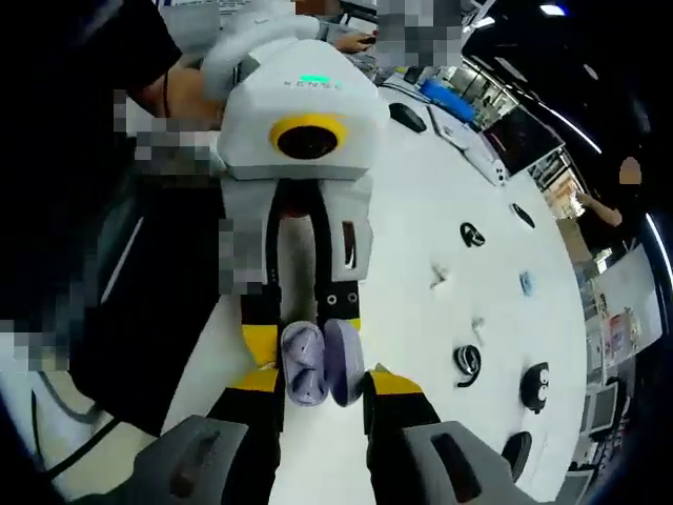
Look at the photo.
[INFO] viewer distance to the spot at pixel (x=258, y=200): 0.112 meters.
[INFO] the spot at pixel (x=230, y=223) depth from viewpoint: 0.111 meters.
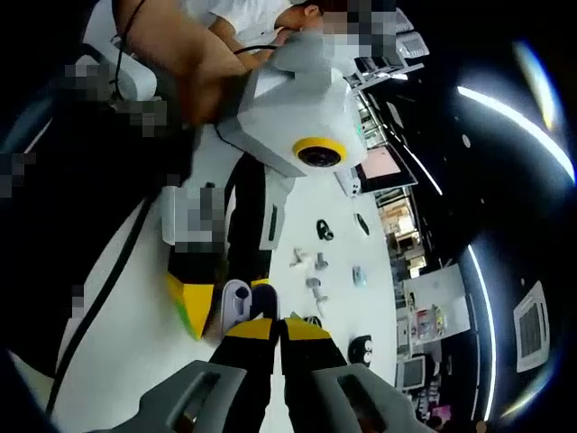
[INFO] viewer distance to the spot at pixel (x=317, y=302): 0.247 meters.
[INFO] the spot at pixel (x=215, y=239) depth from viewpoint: 0.101 meters.
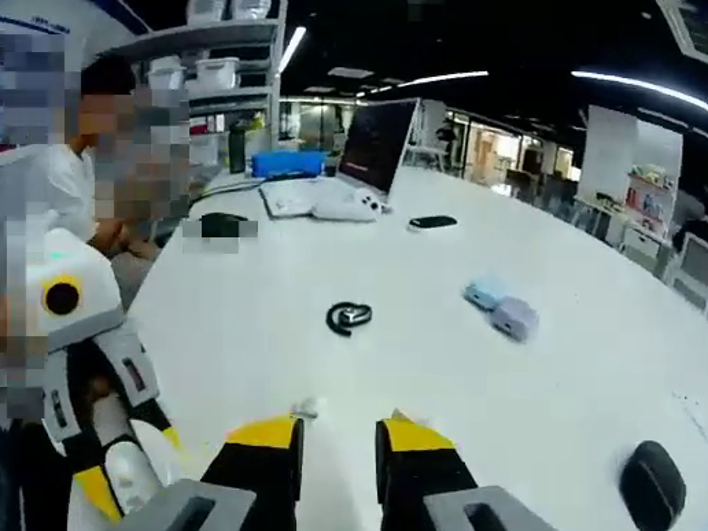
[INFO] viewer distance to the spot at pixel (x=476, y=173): 5.315 meters.
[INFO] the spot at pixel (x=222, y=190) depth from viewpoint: 0.771 meters.
